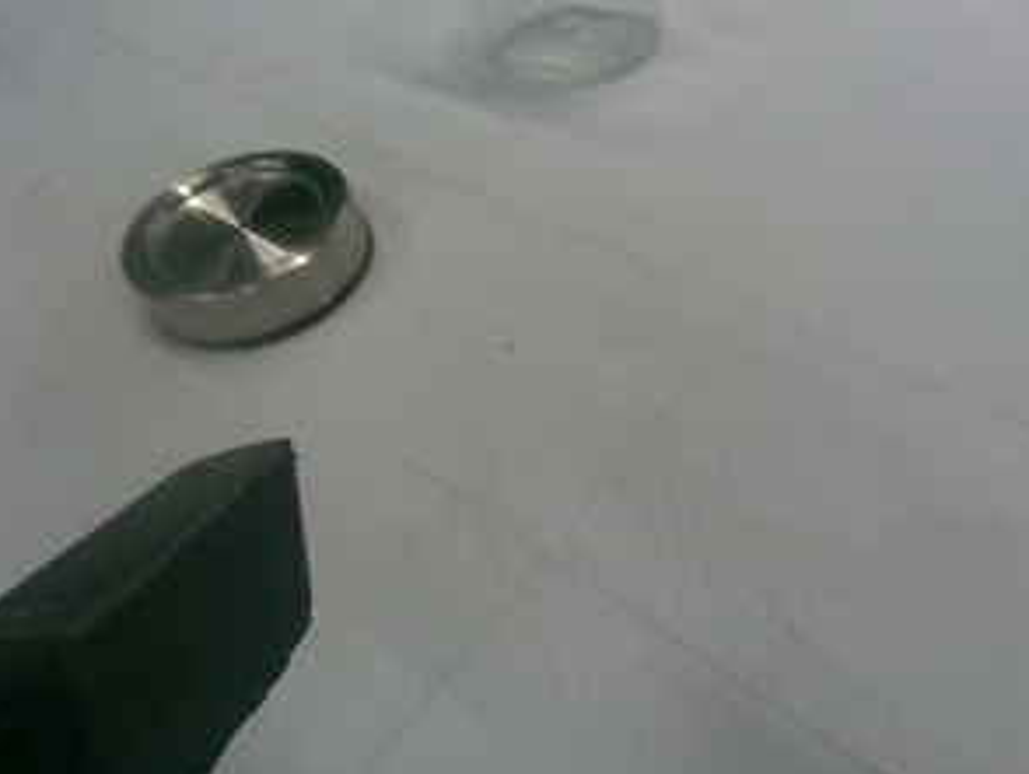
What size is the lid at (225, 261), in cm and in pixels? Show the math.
Physical span ≈ 6.5 cm
Endpoints: (148, 300), (352, 198)
Apparent span = √((352 - 148)² + (300 - 198)²) = 228 px
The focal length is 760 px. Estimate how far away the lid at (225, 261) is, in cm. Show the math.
Depth = focal length · physical span / apparent span = 760 · 6.5 / 228 = 21.7 cm
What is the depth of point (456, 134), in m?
0.284
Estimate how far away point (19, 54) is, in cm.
35.7
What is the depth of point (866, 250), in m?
0.228
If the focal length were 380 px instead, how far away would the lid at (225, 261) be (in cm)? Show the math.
Depth = focal length · physical span / apparent span = 380 · 6.5 / 228 = 10.8 cm
